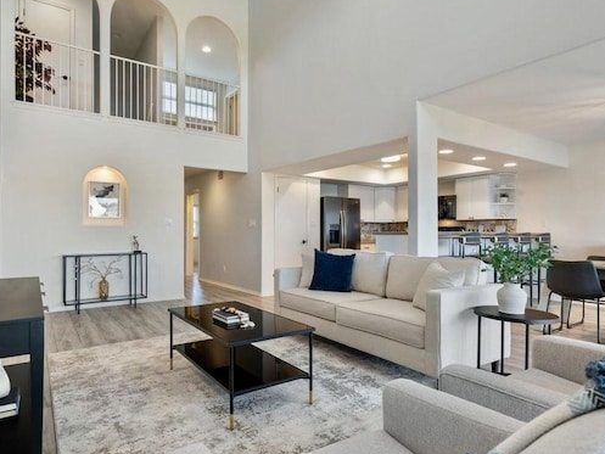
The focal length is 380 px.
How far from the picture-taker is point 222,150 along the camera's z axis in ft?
22.5

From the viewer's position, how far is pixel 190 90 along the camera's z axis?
8.49 m

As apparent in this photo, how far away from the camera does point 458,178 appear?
7784 millimetres

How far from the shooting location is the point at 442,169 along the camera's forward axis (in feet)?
25.1

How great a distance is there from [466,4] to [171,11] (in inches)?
190

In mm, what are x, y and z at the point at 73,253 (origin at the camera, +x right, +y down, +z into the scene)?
(-3259, 381, 5462)

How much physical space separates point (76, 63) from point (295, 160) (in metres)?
3.92

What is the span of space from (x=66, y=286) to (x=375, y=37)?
5.30 metres

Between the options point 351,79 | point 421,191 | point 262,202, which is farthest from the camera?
point 262,202

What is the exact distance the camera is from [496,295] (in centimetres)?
294

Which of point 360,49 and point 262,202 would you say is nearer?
point 360,49

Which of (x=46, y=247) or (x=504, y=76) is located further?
(x=46, y=247)

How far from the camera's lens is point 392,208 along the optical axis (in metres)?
9.35

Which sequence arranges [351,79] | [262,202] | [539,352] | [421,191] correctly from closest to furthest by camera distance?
[539,352] < [421,191] < [351,79] < [262,202]

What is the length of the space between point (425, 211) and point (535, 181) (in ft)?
12.8

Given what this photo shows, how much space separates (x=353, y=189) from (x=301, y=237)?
6.63ft

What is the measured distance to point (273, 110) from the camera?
655 centimetres

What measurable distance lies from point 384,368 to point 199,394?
1463 mm

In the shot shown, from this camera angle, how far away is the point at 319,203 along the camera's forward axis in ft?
26.0

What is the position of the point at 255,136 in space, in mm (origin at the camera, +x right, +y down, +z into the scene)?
(-861, -1637, 6982)

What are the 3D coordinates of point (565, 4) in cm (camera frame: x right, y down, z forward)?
(206, -174, 302)

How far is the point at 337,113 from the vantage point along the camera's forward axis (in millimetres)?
5237

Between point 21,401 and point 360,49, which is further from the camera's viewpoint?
point 360,49
